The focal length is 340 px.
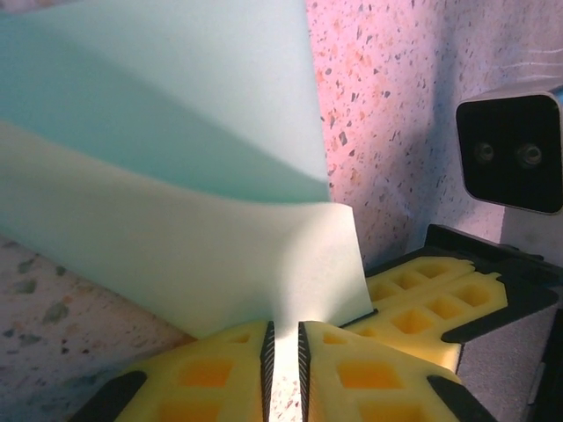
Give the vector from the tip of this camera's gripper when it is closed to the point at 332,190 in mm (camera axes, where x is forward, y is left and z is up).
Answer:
(14, -15, 41)

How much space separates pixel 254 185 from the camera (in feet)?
0.265

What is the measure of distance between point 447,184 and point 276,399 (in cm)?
14.5

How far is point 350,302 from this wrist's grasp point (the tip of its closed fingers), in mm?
25

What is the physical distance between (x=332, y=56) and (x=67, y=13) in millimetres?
64

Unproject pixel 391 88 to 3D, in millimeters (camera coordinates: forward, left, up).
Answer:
(119, -38, 43)

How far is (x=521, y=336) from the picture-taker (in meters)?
0.095

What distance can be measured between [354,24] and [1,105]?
0.280ft

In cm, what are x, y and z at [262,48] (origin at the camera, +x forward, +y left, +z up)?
(7.4, 0.4, 3.5)

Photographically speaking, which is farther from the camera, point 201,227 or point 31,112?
point 201,227

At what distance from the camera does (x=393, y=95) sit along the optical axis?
0.121 metres

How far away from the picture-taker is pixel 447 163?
0.183 m

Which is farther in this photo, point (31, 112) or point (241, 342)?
point (241, 342)

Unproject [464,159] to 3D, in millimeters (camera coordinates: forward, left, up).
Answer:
(139, -75, 21)

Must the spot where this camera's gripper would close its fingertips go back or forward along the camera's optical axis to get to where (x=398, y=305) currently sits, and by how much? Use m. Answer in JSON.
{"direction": "forward", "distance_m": 0.018}

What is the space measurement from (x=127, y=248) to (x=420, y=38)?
124 mm

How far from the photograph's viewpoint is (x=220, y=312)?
0.080 metres

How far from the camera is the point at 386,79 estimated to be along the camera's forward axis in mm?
115

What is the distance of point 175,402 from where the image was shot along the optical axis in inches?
2.23

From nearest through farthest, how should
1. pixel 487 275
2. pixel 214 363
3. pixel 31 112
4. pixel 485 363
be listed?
1. pixel 31 112
2. pixel 214 363
3. pixel 485 363
4. pixel 487 275

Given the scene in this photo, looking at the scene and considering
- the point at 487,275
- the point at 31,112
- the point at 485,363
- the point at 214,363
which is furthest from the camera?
the point at 487,275

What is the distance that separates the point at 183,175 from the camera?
2.62 inches

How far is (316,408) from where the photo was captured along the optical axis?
0.062 metres

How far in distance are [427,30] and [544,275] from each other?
0.096 metres

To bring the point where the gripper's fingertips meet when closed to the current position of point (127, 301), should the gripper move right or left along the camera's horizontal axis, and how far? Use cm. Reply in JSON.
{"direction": "left", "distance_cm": 3.1}
